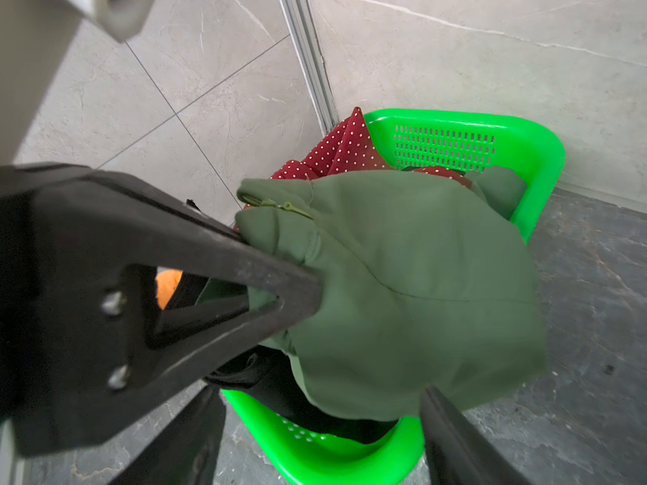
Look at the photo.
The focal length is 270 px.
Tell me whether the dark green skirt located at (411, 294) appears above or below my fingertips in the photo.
In the photo, the dark green skirt located at (411, 294) is above the fingertips.
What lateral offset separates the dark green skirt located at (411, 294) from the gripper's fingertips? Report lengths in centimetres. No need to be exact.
Approximately 4 cm to the right.
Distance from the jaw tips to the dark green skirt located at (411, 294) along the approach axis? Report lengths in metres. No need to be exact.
Close to 0.05 m.
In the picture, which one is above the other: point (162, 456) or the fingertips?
The fingertips appear above point (162, 456) in the picture.
